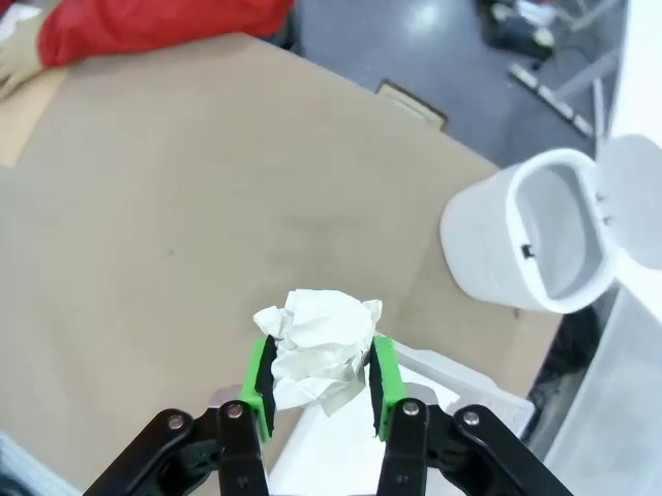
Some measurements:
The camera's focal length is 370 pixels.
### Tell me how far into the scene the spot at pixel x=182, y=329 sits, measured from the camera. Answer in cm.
36.1 cm.

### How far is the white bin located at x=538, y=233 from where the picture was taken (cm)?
39.5 cm.

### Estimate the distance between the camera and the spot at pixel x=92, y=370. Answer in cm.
34.7 cm.

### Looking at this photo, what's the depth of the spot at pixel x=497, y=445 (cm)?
8.2 cm.

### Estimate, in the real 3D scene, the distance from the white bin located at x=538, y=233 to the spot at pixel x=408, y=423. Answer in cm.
38.2 cm.

